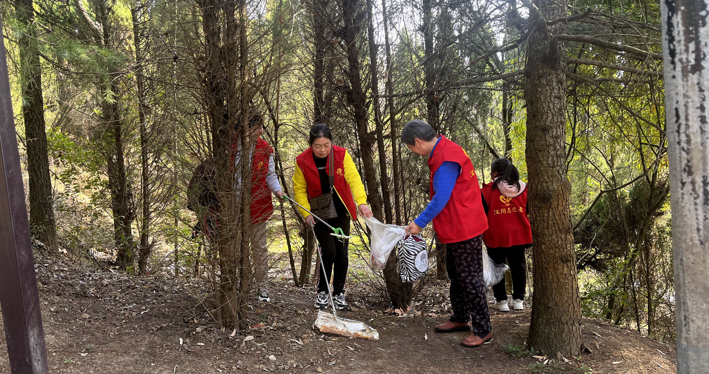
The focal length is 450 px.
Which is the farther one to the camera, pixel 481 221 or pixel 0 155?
pixel 481 221

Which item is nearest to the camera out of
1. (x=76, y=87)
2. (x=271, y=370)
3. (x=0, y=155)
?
(x=0, y=155)

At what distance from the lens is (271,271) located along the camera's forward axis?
7453 mm

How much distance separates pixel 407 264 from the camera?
3.97m

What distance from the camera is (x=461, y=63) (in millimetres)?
5051

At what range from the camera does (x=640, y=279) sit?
24.7 feet

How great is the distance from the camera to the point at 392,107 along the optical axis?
5.06 metres

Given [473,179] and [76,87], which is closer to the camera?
[473,179]

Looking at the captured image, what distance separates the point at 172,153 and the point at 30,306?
1628 millimetres

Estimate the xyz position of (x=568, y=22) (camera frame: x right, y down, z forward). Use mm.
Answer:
(1680, -1292, 3545)

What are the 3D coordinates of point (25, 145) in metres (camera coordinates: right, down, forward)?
(-4.51, -0.57, 6.19)

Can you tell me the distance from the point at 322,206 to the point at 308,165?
1.33 feet

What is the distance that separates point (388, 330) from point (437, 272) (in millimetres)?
2575

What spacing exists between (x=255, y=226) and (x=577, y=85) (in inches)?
131

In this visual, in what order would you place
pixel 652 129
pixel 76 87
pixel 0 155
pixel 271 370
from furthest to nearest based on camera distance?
pixel 652 129 > pixel 76 87 > pixel 271 370 > pixel 0 155

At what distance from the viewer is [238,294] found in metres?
3.60

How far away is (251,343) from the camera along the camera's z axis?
3523 mm

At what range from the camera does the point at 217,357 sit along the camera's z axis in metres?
3.33

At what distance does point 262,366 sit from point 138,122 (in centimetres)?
525

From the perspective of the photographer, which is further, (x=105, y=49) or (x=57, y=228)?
(x=57, y=228)

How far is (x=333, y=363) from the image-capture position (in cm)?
347

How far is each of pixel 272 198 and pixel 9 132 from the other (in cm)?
221

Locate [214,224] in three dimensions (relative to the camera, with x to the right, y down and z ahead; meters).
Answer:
(-1.07, 0.29, 3.44)
